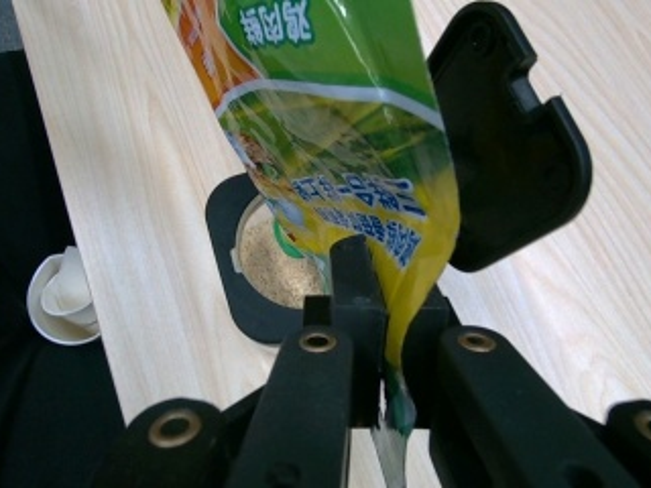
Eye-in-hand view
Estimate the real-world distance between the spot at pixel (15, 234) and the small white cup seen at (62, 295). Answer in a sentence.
Between the spot at pixel (15, 234) and the small white cup seen at (62, 295), the distance is 0.064 m.

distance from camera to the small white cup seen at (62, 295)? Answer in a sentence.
The distance from the camera to the small white cup seen at (62, 295) comes out to 0.395 m.

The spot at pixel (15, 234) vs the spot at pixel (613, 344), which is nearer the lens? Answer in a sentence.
In this photo, of the spot at pixel (15, 234) and the spot at pixel (613, 344), the one closer to the camera is the spot at pixel (613, 344).

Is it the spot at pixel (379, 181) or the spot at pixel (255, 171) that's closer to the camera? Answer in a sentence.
Depth-wise, of the spot at pixel (379, 181) and the spot at pixel (255, 171), the nearer is the spot at pixel (379, 181).

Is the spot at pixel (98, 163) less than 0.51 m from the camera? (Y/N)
Y

